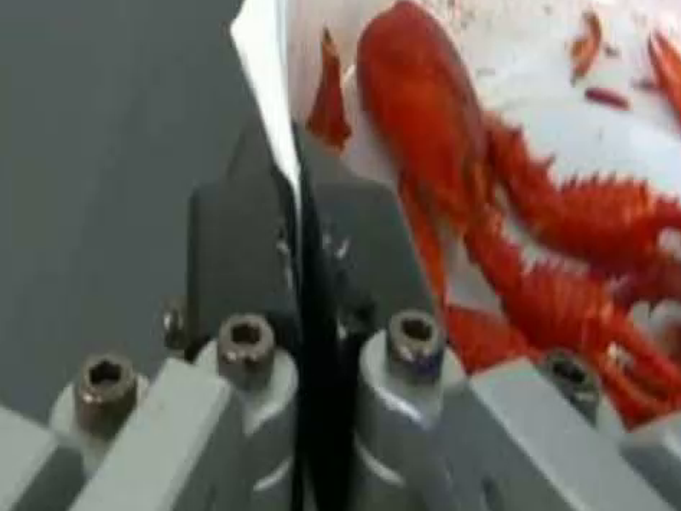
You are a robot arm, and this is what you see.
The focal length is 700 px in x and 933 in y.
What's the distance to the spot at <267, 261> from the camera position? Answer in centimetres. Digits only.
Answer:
10.6
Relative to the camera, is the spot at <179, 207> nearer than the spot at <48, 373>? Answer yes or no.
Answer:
No.
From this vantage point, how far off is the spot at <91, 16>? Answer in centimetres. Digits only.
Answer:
24.1
